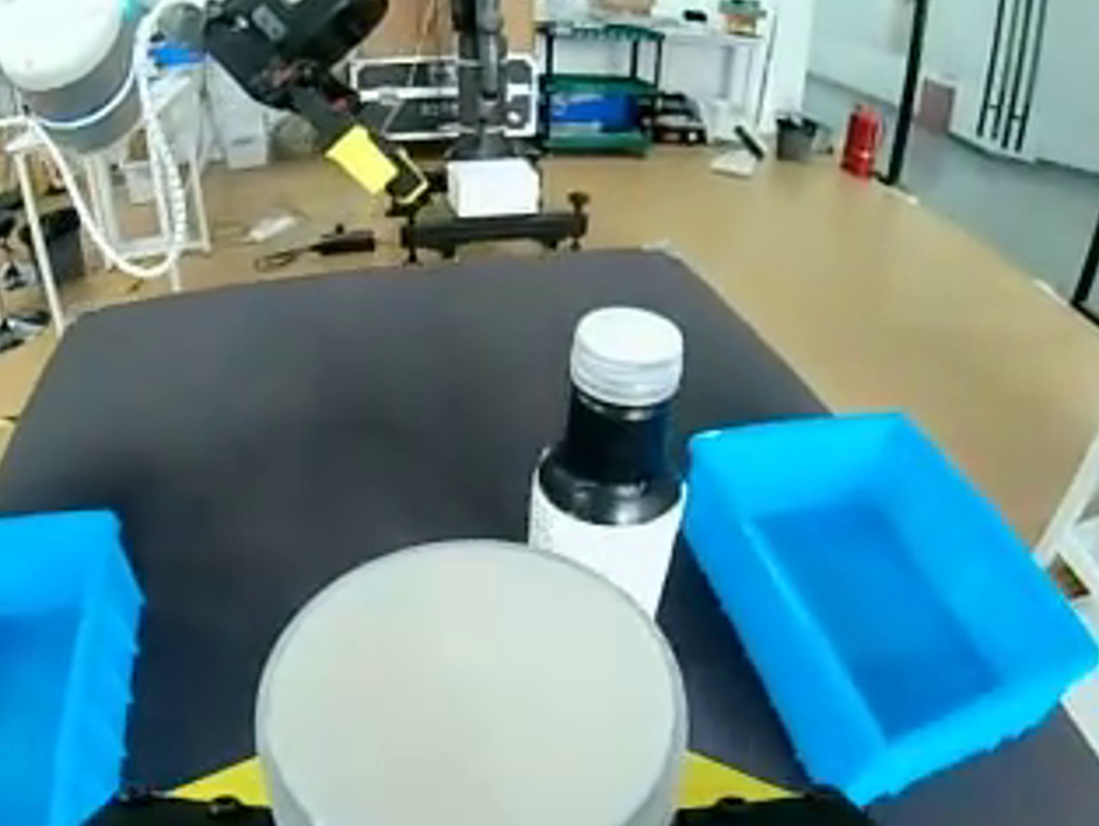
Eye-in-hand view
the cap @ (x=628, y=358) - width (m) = 0.04
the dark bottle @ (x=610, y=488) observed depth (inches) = 11
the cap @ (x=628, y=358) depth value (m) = 0.25
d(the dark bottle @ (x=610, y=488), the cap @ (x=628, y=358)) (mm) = 55
